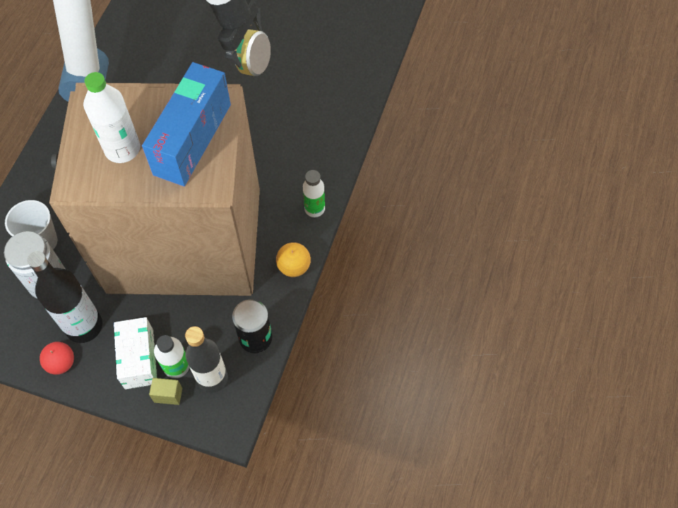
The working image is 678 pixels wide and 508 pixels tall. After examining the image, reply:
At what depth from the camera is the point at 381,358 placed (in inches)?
94.77

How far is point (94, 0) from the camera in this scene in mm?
2989

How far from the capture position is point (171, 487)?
2254 mm

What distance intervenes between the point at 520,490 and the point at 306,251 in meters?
0.944

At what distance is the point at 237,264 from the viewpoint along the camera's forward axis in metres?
1.647

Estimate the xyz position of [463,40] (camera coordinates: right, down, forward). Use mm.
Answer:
(414, -709, 2902)

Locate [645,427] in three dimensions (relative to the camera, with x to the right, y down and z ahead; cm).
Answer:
(81.1, 45.9, 231.7)

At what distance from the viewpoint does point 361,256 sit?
2.547m

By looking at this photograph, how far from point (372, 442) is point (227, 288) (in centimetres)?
76.7

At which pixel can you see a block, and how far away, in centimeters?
(165, 391), 163.6 centimeters

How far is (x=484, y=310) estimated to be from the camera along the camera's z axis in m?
2.469

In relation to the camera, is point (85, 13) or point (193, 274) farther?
point (193, 274)

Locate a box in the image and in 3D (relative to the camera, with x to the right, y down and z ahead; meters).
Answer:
[187, 124], at (-0.246, -0.210, 1.418)

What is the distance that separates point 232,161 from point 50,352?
0.532 m

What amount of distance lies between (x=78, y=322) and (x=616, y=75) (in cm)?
195.8

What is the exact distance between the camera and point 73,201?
1461 mm

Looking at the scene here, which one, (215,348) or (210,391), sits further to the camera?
(210,391)

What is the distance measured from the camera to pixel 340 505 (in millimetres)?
2231

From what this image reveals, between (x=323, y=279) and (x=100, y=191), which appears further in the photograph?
(x=323, y=279)
